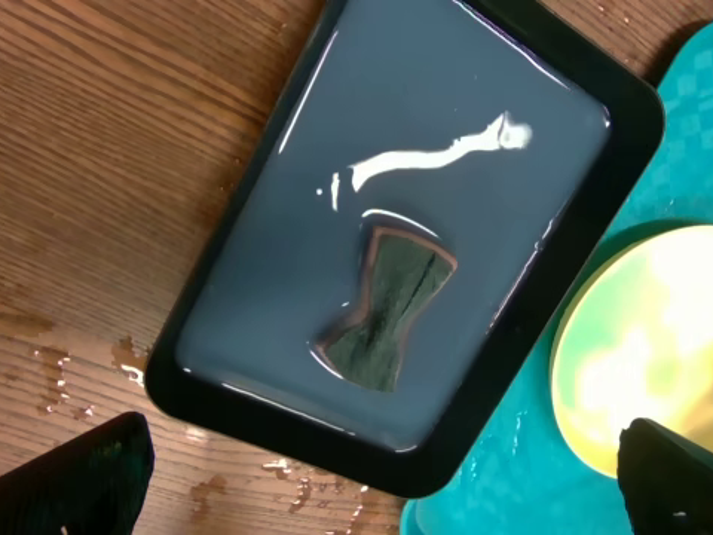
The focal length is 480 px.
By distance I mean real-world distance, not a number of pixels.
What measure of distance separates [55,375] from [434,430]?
22.9 cm

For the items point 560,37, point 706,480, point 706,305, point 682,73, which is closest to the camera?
point 706,480

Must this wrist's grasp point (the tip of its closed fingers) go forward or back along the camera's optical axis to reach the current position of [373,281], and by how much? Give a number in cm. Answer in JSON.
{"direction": "forward", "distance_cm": 17.3}

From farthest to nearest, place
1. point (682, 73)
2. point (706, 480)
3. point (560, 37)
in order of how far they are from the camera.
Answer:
point (682, 73), point (560, 37), point (706, 480)

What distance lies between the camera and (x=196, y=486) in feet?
1.025

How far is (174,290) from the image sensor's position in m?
0.278

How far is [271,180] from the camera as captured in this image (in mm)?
264

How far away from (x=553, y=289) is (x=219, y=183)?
19.8 cm

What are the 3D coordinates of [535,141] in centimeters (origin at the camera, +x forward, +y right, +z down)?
(27.5, 10.4, -7.3)

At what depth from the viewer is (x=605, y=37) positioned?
0.270m

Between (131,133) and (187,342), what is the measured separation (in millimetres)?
117

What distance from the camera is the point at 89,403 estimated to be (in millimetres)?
289

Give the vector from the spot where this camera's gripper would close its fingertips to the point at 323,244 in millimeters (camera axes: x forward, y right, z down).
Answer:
(182, -24, -47)

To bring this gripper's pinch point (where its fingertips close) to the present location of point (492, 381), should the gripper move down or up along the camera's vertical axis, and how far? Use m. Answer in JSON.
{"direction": "down", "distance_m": 0.035}

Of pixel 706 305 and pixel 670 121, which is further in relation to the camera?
pixel 706 305

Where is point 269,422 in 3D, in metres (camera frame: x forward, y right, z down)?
(0.288, -0.051, 0.092)

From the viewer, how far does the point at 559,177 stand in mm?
283

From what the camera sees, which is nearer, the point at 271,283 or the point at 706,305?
the point at 271,283

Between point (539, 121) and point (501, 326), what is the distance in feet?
0.412

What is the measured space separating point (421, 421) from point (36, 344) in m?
0.230

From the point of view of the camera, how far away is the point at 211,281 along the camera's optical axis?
10.76 inches

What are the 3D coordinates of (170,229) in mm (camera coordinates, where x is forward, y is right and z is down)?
(269, -101, -21)

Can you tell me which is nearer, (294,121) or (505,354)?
(294,121)

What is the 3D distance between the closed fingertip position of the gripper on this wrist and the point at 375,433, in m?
0.230

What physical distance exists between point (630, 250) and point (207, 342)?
0.266 meters

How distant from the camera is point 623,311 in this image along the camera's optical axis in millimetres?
314

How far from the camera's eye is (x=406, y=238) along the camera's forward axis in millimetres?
265
